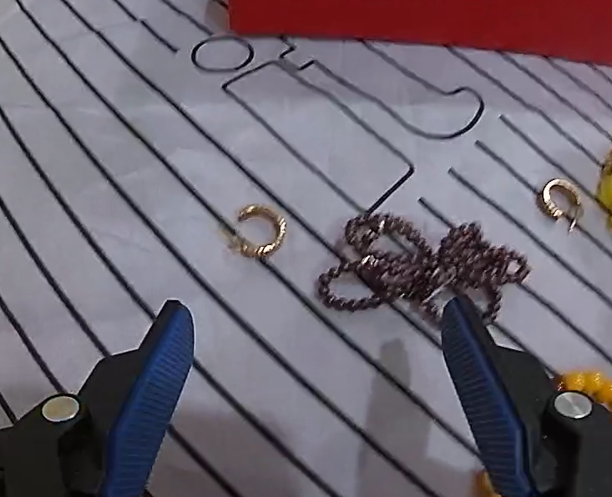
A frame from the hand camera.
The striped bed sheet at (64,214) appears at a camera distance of 16.1 cm.
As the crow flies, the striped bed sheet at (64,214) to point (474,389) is 13.7 cm.
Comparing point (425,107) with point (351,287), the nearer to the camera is point (351,287).
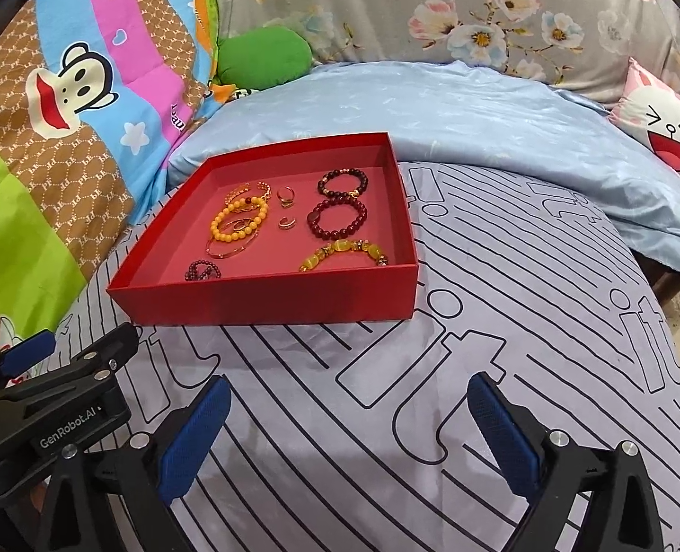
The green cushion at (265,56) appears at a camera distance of 75.2 cm.
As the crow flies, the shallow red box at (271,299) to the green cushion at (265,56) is 96.6 cm.
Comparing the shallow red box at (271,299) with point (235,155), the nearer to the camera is the shallow red box at (271,299).
